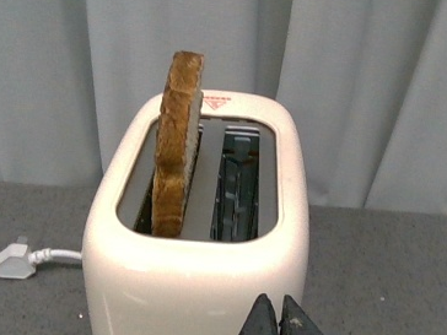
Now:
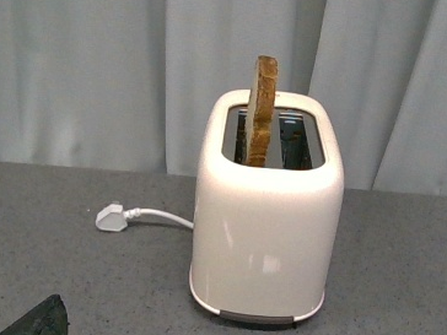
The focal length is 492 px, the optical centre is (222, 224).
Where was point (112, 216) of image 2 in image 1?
[12, 261]
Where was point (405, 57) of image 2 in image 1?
[410, 39]
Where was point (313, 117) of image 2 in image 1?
[274, 133]
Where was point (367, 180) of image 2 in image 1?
[359, 196]
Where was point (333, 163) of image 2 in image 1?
[289, 222]
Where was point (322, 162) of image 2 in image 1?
[273, 222]
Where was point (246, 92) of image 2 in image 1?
hidden
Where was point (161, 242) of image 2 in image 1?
[78, 294]
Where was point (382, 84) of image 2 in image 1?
[378, 75]
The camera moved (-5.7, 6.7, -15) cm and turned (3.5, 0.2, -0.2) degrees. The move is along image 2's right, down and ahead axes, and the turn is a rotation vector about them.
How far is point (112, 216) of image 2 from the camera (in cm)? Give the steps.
Same point in image 1: (12, 261)
Lens distortion: small
With the camera's turn undone = (12, 261) rotated by (-3.5, -0.2, 0.2) degrees = (8, 291)
Parallax in x = 8 - 112 = -104 px
Pixels from centre = 8 - 222 = -214 px
Depth = (focal length × move right - pixels from centre × move ahead) / parallax = (492 × (-5.7) - (-214) × (-15)) / (-104) = (-2804.4 - 3210) / (-104) = -6014.4 / (-104) = 57.8 cm
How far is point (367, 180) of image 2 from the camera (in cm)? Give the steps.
Same point in image 1: (359, 196)
Lens distortion: small
With the camera's turn undone = (359, 196) rotated by (-3.5, -0.2, 0.2) degrees = (357, 227)
Parallax in y = 227 - 180 = 47 px
Pixels from centre = 227 - 224 = 3 px
Depth = (focal length × move down - pixels from centre × move ahead) / parallax = (492 × 6.7 - 3 × (-15)) / 47 = (3296.4 - (-45)) / 47 = 3341.4 / 47 = 71.1 cm
